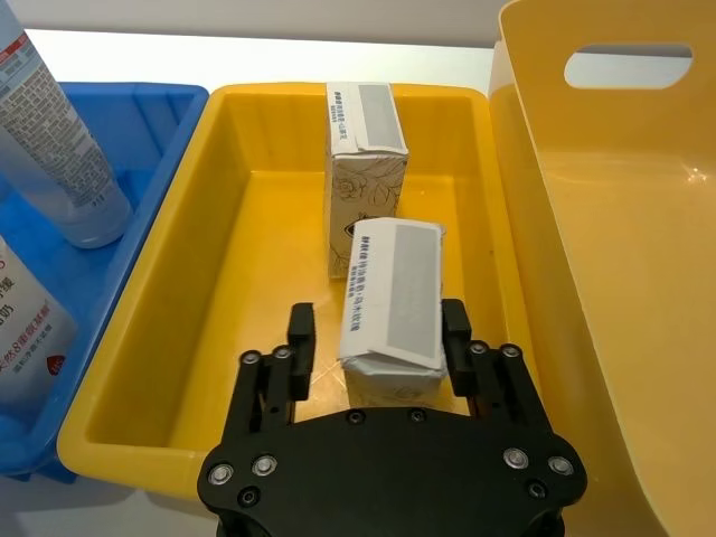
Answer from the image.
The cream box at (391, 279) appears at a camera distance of 145 mm.
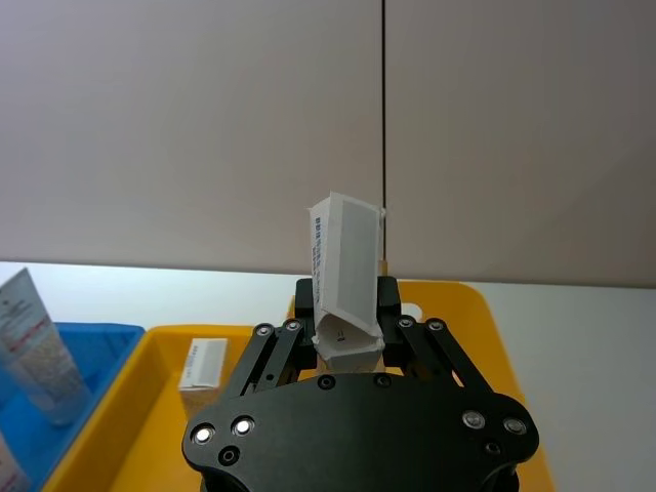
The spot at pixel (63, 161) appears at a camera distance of 610 mm.
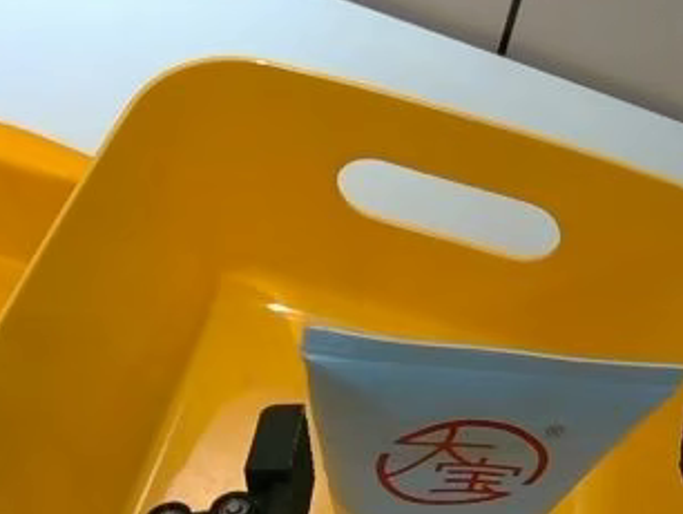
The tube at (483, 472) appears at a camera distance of 174 mm.
